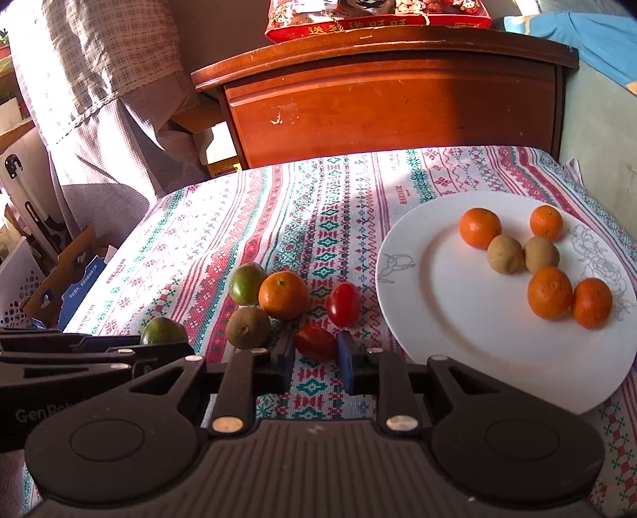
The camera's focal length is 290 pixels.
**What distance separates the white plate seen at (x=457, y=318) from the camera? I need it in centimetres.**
16.1cm

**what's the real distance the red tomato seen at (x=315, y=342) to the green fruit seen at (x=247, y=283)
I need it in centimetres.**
6.8cm

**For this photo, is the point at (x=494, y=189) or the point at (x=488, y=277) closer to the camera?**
the point at (x=488, y=277)

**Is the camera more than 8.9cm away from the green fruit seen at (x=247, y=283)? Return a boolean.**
true

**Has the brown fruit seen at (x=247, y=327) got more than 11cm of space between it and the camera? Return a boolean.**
true

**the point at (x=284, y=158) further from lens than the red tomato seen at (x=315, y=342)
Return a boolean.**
true

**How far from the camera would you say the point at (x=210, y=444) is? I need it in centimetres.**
4.9cm

